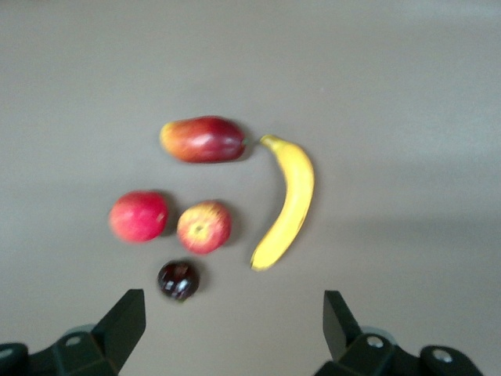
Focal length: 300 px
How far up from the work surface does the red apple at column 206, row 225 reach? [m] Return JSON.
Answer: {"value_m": 0.07}
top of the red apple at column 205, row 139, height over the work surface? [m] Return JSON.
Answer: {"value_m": 0.06}
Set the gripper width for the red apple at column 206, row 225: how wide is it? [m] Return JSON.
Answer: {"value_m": 0.08}
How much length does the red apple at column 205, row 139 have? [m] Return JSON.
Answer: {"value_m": 0.12}
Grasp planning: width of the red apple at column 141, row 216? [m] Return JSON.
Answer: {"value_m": 0.08}
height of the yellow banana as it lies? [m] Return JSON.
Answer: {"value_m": 0.04}
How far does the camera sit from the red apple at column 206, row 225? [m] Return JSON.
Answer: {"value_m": 0.40}
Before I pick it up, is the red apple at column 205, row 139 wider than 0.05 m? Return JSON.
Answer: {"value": true}
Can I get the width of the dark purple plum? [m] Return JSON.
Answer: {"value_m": 0.06}
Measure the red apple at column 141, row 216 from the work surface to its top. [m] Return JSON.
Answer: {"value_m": 0.07}
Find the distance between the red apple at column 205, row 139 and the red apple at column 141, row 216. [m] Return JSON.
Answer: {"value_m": 0.14}
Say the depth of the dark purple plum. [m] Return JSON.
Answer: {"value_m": 0.43}
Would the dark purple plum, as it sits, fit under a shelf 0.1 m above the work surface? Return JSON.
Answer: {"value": true}
